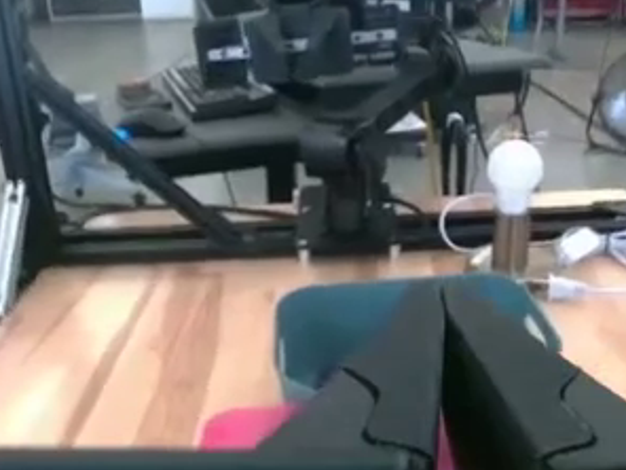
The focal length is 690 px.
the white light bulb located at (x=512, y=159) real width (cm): 5
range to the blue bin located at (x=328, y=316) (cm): 56
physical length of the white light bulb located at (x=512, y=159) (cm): 7
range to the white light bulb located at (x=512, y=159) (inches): 27
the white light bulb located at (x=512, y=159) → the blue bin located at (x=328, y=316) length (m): 0.26
